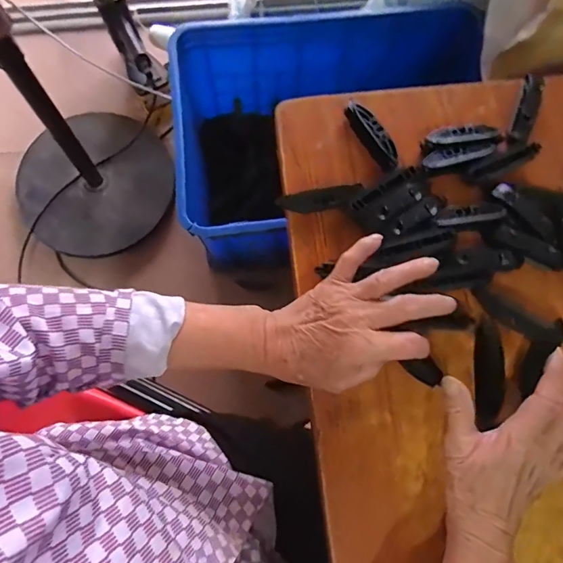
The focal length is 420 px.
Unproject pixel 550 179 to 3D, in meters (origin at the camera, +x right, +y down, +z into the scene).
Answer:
(0.262, -0.099, 0.409)

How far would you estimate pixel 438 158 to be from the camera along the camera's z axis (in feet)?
1.322

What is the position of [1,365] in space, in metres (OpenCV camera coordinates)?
(-0.165, 0.049, 0.247)

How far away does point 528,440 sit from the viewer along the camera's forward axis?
31.5 centimetres

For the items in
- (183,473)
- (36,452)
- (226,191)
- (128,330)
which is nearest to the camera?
(36,452)

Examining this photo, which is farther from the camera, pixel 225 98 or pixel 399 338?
pixel 225 98

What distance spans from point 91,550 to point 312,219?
302mm

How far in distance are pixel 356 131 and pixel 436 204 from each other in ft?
0.347

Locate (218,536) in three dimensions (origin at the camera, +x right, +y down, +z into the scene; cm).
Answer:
(-5.1, 20.7, 34.2)

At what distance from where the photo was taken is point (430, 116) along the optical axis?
0.427m

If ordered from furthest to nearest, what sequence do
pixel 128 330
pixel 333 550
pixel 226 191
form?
pixel 226 191, pixel 333 550, pixel 128 330

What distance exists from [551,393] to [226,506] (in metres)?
0.297

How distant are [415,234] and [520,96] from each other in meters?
0.192

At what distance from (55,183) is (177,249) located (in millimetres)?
328

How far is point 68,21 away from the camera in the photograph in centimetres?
104.0

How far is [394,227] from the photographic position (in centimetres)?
38.5

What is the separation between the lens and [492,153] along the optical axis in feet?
1.319

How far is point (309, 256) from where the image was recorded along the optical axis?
1.299 feet

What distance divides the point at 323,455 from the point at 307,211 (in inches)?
8.62

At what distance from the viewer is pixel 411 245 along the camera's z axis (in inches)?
15.07

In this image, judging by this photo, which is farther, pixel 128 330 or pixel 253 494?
pixel 253 494

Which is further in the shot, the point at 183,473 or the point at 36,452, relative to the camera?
the point at 183,473

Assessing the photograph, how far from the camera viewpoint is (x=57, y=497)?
8.23 inches
